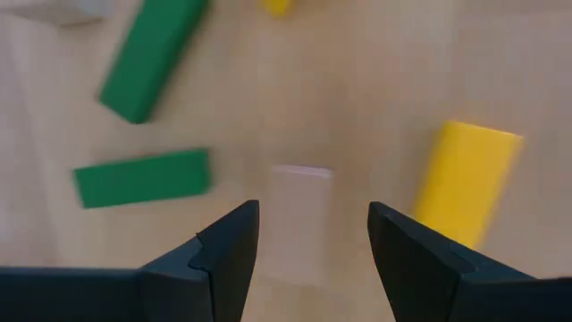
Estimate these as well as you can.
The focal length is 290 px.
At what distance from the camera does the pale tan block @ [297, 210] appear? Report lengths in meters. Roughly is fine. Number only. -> 0.18
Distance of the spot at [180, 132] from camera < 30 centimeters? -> yes
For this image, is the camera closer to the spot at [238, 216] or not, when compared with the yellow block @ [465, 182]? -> yes
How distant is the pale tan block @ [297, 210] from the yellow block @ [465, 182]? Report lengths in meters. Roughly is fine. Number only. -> 0.10
